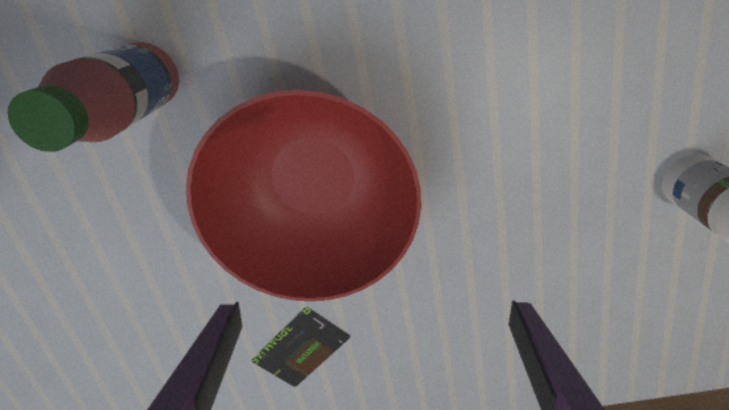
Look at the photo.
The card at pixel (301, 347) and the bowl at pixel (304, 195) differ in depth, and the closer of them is the bowl.
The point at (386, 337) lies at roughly 0.443m from the camera.
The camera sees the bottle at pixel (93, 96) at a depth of 0.247m.
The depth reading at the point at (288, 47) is 0.329m.
